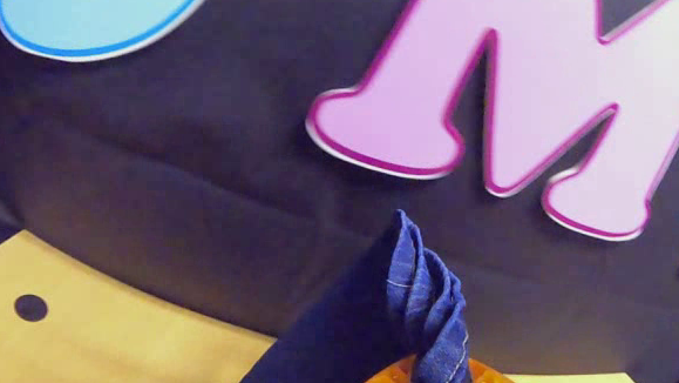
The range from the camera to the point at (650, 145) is 0.270m.
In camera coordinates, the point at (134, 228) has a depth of 0.379m.
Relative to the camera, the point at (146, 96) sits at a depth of 0.279m.
